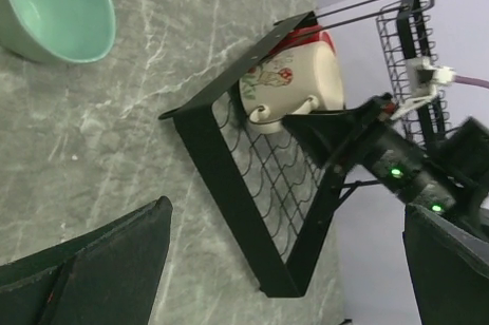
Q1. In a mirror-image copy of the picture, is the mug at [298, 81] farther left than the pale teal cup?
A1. yes

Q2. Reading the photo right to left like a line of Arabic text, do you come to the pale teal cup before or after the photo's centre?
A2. after

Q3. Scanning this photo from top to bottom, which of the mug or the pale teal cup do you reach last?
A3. the mug

